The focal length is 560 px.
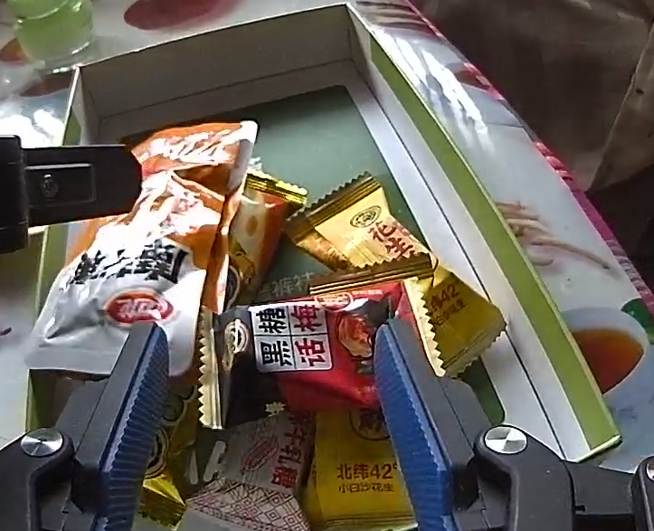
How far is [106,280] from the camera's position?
0.518 feet

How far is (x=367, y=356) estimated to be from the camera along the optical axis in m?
0.141

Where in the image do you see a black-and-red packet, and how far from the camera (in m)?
[315,353], 0.142 m

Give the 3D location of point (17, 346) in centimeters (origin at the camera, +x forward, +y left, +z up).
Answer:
(19.2, 11.9, -3.5)

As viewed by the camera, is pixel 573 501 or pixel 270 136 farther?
pixel 270 136

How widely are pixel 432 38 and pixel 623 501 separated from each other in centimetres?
28.7

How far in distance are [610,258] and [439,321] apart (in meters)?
0.082

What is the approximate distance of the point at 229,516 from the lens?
14.0 centimetres

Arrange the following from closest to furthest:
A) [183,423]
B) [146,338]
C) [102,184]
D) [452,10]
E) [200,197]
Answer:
[146,338] < [102,184] < [183,423] < [200,197] < [452,10]

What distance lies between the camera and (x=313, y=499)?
14.0 cm

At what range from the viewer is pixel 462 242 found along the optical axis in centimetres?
20.1

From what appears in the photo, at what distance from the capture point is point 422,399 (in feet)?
0.315

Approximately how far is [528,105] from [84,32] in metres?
0.439

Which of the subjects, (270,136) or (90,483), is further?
(270,136)

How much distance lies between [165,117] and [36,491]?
0.237 meters

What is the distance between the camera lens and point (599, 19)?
47.7cm

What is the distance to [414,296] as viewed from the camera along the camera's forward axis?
15.6 cm

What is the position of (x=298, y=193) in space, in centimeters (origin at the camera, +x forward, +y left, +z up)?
(21.9, 1.1, 2.8)
